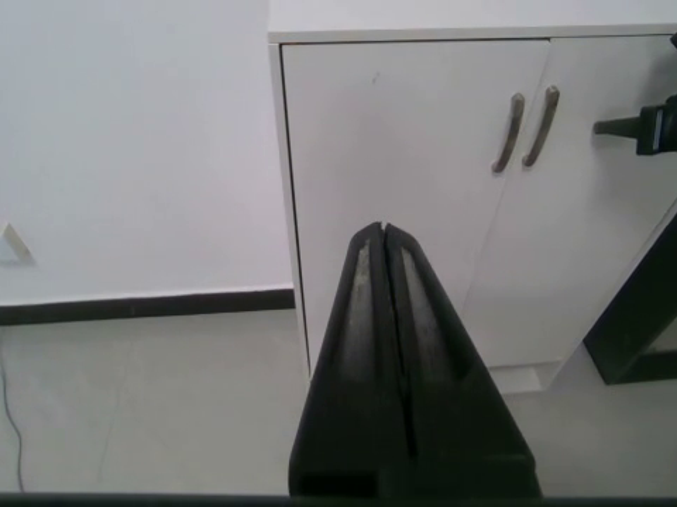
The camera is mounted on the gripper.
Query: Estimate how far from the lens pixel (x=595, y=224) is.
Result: 0.587 m
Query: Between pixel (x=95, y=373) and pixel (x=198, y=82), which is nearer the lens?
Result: pixel (x=198, y=82)
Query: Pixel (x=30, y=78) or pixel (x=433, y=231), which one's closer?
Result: pixel (x=433, y=231)
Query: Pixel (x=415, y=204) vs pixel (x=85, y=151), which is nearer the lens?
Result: pixel (x=415, y=204)
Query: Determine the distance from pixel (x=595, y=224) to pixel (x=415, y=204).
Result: 0.251 m
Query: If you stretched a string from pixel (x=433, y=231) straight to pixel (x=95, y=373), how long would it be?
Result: 0.812 m
